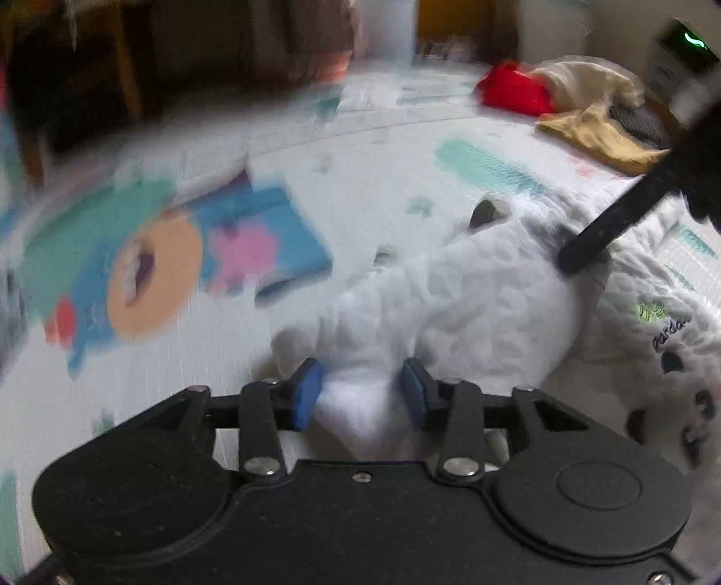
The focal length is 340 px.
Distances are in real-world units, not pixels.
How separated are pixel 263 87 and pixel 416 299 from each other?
941mm

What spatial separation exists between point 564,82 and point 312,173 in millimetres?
612

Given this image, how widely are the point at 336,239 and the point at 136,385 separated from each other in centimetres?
19.7

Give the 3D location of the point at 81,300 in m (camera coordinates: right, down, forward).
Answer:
(-0.281, 0.010, 0.249)

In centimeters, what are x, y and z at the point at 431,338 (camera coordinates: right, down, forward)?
(3.4, 2.4, 16.4)

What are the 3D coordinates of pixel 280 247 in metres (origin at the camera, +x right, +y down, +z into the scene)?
(-0.069, -0.037, 0.279)

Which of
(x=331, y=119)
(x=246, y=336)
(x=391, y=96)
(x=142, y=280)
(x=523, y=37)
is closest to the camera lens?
(x=246, y=336)

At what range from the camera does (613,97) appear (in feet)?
1.647

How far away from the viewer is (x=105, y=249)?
0.310 m

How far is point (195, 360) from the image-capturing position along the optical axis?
0.199 m

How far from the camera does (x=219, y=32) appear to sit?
35.74 inches

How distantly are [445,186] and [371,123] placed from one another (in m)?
0.266

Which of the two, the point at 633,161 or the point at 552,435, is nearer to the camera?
the point at 552,435

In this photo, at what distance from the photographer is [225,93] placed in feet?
2.681

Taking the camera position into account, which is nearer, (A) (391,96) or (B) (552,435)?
(B) (552,435)

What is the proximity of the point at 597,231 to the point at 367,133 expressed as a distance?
0.412 metres

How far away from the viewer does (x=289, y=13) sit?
63.1 centimetres

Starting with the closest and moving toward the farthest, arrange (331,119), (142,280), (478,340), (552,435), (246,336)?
1. (552,435)
2. (478,340)
3. (246,336)
4. (142,280)
5. (331,119)

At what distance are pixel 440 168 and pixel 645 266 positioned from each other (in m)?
0.261

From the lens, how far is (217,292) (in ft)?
0.801

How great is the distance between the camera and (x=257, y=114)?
0.667 metres

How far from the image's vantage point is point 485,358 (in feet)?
0.509

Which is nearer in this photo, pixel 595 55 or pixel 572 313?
pixel 572 313
